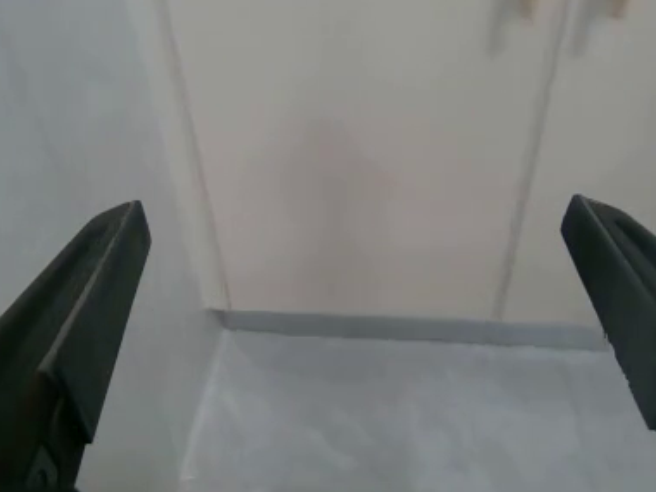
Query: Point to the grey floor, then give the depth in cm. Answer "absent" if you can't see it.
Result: x=423, y=442, 79cm
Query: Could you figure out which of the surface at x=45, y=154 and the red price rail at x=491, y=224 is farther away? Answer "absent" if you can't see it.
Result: absent
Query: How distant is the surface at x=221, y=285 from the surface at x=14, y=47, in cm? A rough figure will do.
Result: A string stretched from the surface at x=14, y=47 to the surface at x=221, y=285 would measure 46cm.
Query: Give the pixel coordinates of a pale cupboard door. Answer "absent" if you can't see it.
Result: x=354, y=132
